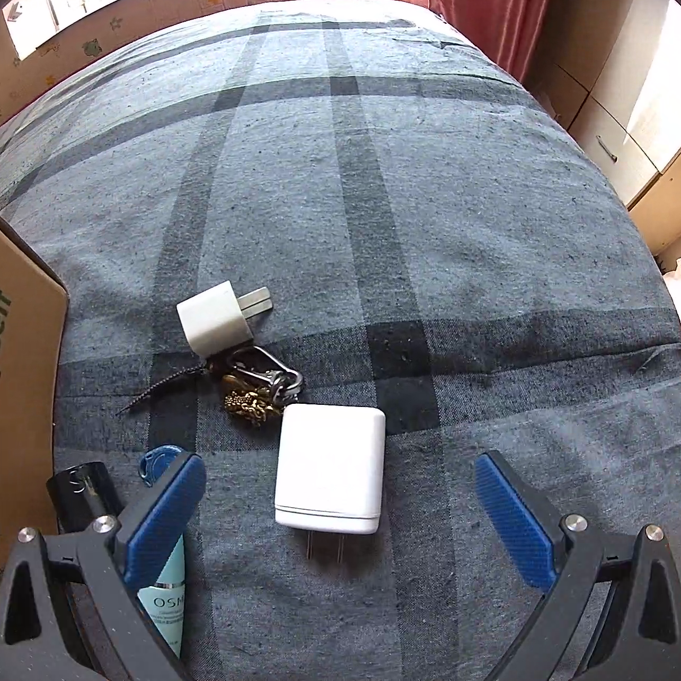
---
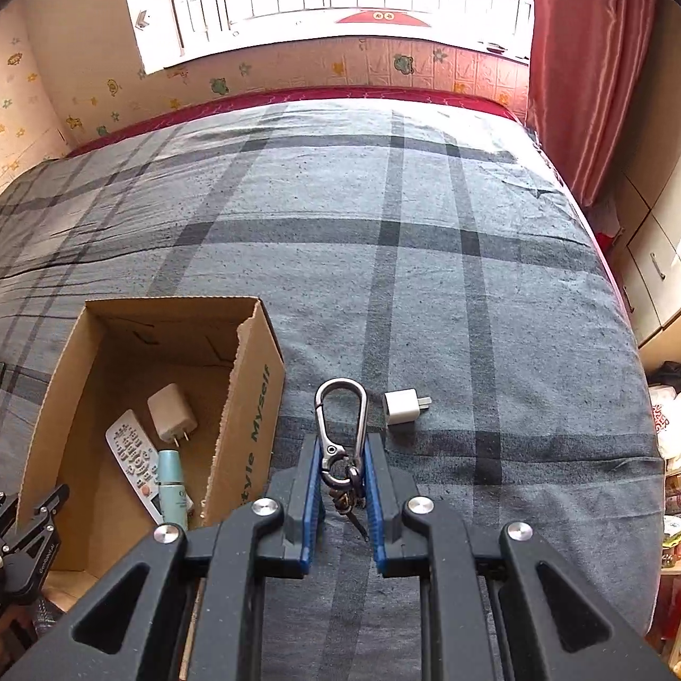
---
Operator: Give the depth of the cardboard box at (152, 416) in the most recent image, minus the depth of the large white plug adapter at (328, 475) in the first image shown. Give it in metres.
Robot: 0.177 meters.
